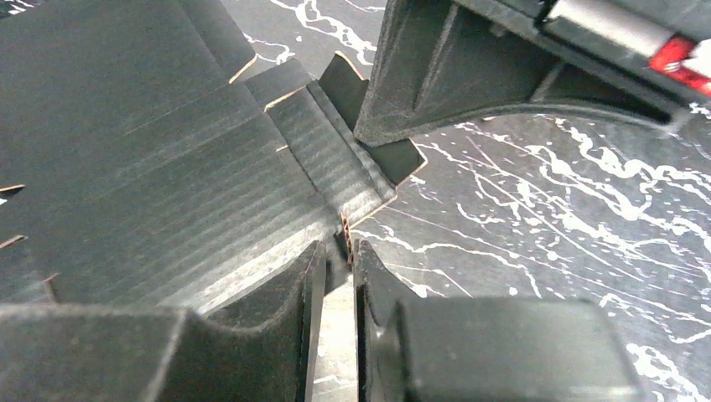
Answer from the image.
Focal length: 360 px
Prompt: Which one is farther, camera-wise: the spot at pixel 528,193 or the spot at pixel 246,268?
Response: The spot at pixel 528,193

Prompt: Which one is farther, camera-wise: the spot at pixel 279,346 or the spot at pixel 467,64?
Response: The spot at pixel 467,64

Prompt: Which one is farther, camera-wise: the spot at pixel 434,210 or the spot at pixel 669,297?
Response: The spot at pixel 669,297

